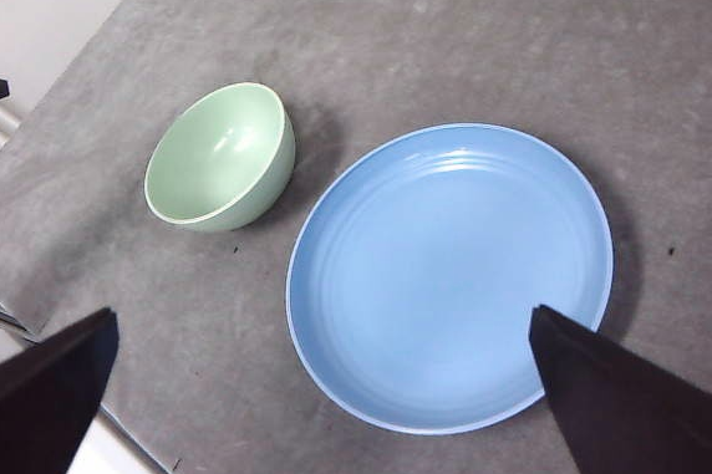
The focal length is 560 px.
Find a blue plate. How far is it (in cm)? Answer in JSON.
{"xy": [458, 228], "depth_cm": 36.0}
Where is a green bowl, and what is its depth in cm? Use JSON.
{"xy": [220, 166], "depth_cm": 52.2}
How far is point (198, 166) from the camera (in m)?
0.53
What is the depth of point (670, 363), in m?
0.28
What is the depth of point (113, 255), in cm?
52.5
